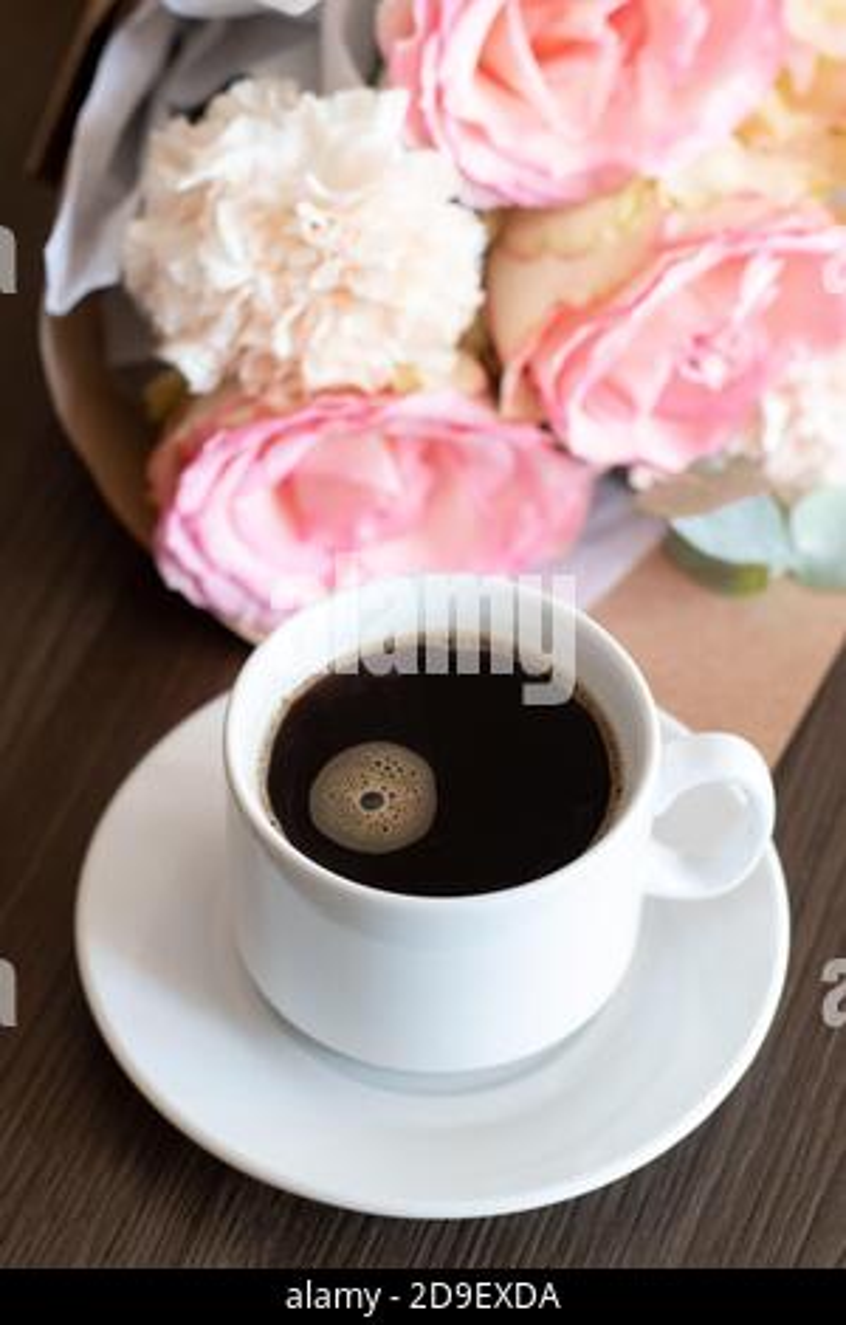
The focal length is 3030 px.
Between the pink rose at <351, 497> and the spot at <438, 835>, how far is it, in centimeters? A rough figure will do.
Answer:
12 centimeters.
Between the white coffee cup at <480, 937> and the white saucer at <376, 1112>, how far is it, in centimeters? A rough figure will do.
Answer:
5 centimeters.
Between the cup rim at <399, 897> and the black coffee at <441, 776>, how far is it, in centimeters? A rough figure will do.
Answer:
5 centimeters.
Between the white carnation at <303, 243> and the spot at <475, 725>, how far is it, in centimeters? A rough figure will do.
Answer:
11 centimeters.
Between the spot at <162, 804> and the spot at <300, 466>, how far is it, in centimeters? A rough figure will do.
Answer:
8 centimeters.
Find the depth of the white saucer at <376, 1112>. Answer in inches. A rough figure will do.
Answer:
23 inches.
